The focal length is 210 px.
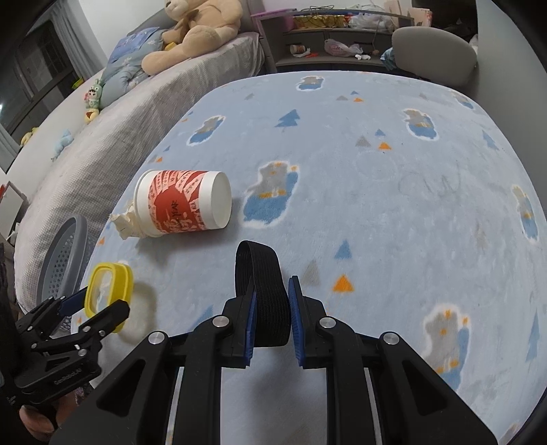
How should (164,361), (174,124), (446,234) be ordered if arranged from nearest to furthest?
(164,361) < (446,234) < (174,124)

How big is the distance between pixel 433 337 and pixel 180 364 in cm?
16.3

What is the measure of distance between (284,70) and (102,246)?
1.23 metres

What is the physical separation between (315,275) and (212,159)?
20.8cm

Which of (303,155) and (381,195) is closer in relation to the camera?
(381,195)

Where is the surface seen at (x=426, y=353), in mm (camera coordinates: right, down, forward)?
(112, 91, 102)

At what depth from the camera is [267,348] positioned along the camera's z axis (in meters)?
0.14

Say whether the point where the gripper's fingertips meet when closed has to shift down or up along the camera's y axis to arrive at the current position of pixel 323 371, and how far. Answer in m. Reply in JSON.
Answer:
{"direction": "down", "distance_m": 0.063}

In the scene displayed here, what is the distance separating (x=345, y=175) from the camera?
0.662ft

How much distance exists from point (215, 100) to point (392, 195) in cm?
41.8

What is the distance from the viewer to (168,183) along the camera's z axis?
0.546 ft

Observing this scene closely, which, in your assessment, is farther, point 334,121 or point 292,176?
point 334,121

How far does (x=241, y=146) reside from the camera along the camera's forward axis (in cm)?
26.8

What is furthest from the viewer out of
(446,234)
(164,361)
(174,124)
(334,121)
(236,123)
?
(174,124)

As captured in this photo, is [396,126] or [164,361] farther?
[396,126]

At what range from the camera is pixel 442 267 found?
13.1 centimetres

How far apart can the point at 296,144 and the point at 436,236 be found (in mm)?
189

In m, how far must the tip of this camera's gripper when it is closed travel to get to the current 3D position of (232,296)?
0.05

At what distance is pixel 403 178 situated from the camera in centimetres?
18.3

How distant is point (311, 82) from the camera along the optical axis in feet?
1.14

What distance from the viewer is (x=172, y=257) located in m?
0.20

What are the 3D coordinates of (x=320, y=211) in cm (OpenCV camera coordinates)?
(4.2, -1.6, 18.7)

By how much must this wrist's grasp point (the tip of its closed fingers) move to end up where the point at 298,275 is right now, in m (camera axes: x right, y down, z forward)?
(0.018, -0.001, 0.032)

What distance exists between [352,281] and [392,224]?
0.208ft

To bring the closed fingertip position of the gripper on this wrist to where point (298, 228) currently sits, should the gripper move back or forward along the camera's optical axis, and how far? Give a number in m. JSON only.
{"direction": "forward", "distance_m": 0.054}

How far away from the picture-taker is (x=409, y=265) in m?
0.14

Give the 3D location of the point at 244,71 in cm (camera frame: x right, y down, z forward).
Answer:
(-16.8, -90.5, 95.3)
